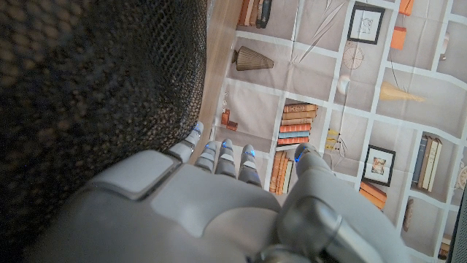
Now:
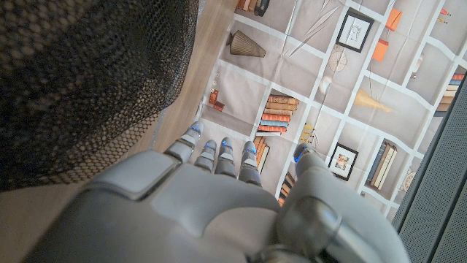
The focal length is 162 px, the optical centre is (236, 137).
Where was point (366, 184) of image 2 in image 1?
[413, 187]
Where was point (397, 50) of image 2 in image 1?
[417, 34]
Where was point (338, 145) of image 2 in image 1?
[370, 148]
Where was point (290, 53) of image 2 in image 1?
[299, 59]
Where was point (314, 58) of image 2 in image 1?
[326, 59]
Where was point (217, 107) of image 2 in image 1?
[230, 127]
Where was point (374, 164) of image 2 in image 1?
[417, 162]
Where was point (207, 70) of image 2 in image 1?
[216, 91]
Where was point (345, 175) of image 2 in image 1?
[385, 180]
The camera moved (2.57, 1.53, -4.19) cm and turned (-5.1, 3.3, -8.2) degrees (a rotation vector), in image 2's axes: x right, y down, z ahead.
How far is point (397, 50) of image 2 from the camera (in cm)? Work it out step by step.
Match in image 1: (417, 34)
Lens distortion: small, but non-square pixels can throw off triangulation
Depth by eye: about 56.6 cm
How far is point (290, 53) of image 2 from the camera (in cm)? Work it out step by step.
Match in image 1: (299, 59)
Lens distortion: small, but non-square pixels can throw off triangulation
Depth by eye: about 55.4 cm
